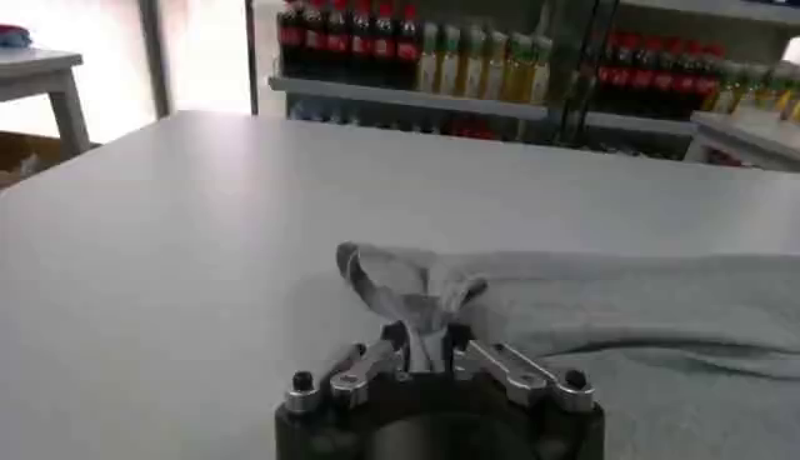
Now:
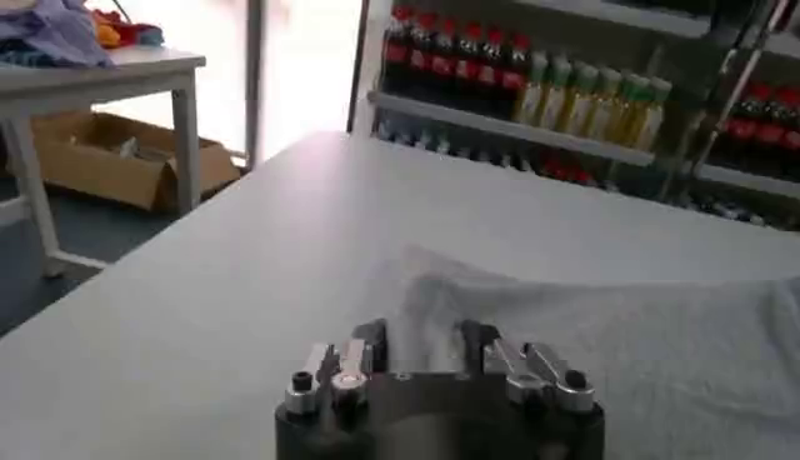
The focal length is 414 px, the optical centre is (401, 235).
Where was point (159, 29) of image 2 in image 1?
[24, 29]
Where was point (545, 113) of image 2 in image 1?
[443, 79]
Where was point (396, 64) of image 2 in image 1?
[293, 47]
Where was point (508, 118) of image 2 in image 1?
[409, 88]
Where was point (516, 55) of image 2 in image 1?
[407, 26]
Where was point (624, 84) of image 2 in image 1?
[510, 45]
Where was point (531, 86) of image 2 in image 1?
[426, 55]
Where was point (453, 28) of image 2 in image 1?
[343, 5]
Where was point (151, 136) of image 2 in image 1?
[55, 150]
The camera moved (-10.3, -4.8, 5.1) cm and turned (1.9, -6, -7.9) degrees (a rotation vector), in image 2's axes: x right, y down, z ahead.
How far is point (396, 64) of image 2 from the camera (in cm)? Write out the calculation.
Same point in image 1: (293, 47)
Lens distortion: small
Corrected for the turn = (293, 47) rotated by (-1.9, 6, 7.9) degrees = (364, 57)
Parallax in x = 364 - 396 = -32 px
Pixels from centre = 364 - 401 = -37 px
Depth = (focal length × move right - pixels from centre × move ahead) / parallax = (414 × (-10.3) - (-37) × 5.1) / (-32) = (-4264.2 - (-188.7)) / (-32) = -4075.5 / (-32) = 127.4 cm
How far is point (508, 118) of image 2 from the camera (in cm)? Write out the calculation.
Same point in image 1: (409, 88)
Lens distortion: small
Corrected for the turn = (409, 88) rotated by (-1.9, 6, 7.9) degrees = (471, 107)
Parallax in x = 471 - 508 = -37 px
Pixels from centre = 471 - 401 = 70 px
Depth = (focal length × move right - pixels from centre × move ahead) / parallax = (414 × (-10.3) - 70 × 5.1) / (-37) = (-4264.2 - 357) / (-37) = -4621.2 / (-37) = 124.9 cm
